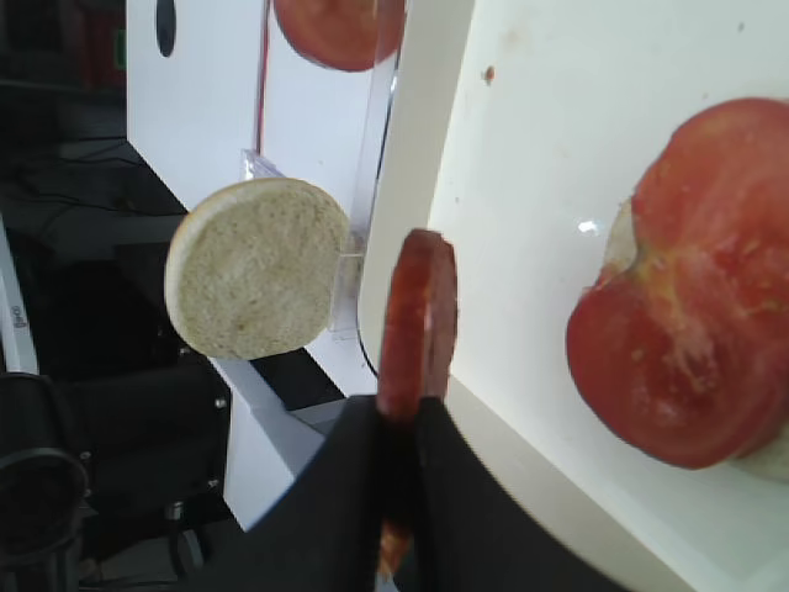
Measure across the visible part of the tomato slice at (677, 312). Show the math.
Actual span ~ 8.2 cm
Edge pixels: (677, 130), (677, 465)
Apparent span = 465 - 130 = 335 px
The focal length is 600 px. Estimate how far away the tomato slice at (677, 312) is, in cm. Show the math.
Depth = focal length * actual span / apparent span = 600 * 8.2 / 335 = 14.7 cm
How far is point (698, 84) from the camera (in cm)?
16.1
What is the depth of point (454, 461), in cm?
9.1
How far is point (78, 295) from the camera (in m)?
1.634
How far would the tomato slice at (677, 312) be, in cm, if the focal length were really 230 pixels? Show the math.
Depth = focal length * actual span / apparent span = 230 * 8.2 / 335 = 5.6 cm
